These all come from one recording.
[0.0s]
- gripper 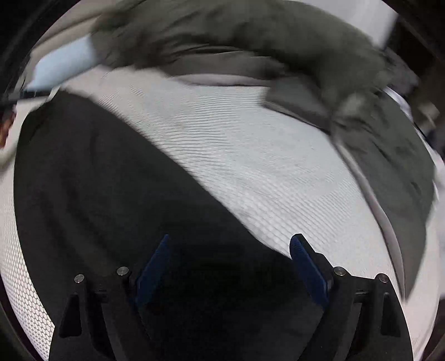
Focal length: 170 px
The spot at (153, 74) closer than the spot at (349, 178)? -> Nope.
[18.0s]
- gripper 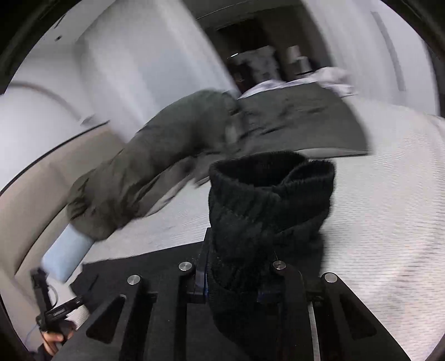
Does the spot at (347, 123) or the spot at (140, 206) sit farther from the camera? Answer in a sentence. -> Between the spot at (347, 123) and the spot at (140, 206), the greater distance from the camera belongs to the spot at (140, 206).
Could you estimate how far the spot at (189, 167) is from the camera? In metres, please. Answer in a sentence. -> The distance from the camera to the spot at (189, 167) is 0.714 meters.
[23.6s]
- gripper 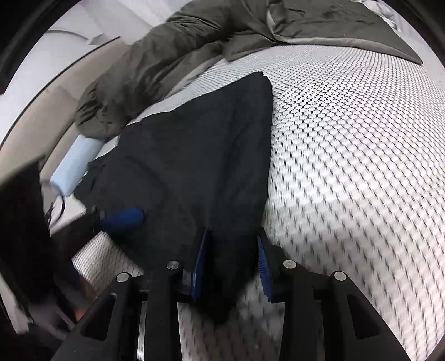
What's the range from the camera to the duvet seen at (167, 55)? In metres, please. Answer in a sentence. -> In camera coordinates, the duvet seen at (167, 55) has a depth of 0.427 meters.
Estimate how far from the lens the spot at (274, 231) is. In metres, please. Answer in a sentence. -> The camera is separated from the spot at (274, 231) by 0.117 meters.
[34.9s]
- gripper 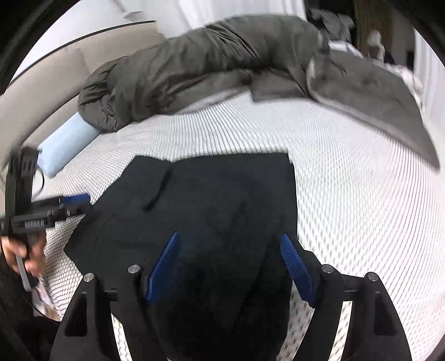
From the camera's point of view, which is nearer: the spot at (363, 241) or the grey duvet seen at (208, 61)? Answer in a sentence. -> In the depth comparison of the spot at (363, 241) and the grey duvet seen at (208, 61), the closer one is the spot at (363, 241).
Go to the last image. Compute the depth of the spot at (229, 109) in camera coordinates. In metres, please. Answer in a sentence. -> The camera sees the spot at (229, 109) at a depth of 0.429 meters.
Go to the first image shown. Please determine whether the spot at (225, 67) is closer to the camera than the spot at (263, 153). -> Nope.
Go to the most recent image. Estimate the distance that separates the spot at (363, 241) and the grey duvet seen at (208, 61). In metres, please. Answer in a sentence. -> The direct distance between the spot at (363, 241) and the grey duvet seen at (208, 61) works out to 0.625 meters.
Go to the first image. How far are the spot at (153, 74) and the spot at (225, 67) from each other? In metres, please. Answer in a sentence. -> The Euclidean distance from the spot at (153, 74) to the spot at (225, 67) measures 0.198 meters.
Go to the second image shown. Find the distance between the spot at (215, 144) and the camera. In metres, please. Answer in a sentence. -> From the lens, the spot at (215, 144) is about 0.616 meters away.
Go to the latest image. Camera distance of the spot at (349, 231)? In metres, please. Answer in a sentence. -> Relative to the camera, the spot at (349, 231) sits at a depth of 0.168 meters.
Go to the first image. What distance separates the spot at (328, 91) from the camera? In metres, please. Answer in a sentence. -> Seen from the camera, the spot at (328, 91) lies at a depth of 0.303 meters.
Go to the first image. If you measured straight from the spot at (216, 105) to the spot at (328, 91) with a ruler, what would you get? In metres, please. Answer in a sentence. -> The spot at (216, 105) and the spot at (328, 91) sit about 0.269 meters from each other.
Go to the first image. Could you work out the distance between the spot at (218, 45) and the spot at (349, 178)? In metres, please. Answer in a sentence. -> A straight line from the spot at (218, 45) to the spot at (349, 178) would be 0.444 meters long.
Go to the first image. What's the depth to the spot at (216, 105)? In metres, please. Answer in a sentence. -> Seen from the camera, the spot at (216, 105) lies at a depth of 0.313 meters.
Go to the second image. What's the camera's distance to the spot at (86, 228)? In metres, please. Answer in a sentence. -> The z-distance from the camera to the spot at (86, 228) is 0.626 meters.
